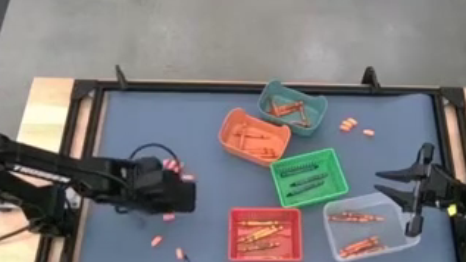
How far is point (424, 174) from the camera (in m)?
0.90
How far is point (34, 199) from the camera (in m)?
0.88
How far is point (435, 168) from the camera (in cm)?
84.3
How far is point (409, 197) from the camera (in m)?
0.88
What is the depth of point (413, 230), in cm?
85.8
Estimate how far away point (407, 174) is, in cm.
90.6
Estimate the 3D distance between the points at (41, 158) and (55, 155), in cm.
2.3
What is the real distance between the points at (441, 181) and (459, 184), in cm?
8.0
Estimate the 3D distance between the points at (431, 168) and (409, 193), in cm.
6.7
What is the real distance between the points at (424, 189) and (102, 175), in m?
0.60
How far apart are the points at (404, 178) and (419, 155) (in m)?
0.07
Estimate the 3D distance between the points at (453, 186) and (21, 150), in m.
0.75
